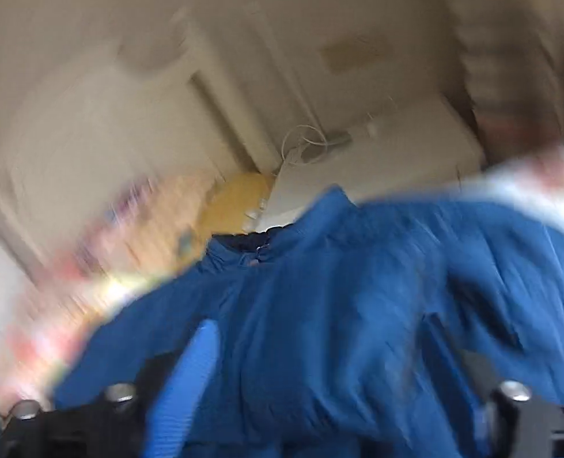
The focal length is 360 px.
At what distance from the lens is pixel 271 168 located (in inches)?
43.19

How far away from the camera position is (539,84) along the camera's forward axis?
507 millimetres

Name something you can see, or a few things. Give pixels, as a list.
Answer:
- jacket (349, 290)

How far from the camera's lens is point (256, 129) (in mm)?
1034

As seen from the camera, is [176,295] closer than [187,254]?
Yes

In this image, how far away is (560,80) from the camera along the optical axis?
39.6 cm

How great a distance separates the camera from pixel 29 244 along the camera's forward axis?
1571mm

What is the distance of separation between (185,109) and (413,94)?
2.269 feet

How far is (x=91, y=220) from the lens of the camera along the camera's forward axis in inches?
54.81

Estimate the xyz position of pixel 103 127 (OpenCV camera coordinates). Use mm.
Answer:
(-641, -357, 1120)

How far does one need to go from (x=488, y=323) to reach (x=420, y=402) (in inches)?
2.38

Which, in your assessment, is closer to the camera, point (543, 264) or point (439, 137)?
point (543, 264)

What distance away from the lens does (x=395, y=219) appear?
30.2 centimetres

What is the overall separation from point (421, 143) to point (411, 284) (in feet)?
1.941

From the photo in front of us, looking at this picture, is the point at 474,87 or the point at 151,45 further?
the point at 151,45

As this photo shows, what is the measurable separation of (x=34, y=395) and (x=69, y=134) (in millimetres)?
1062

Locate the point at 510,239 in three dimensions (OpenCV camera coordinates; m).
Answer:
(0.159, 0.008, 0.212)

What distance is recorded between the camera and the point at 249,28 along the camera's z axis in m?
0.887
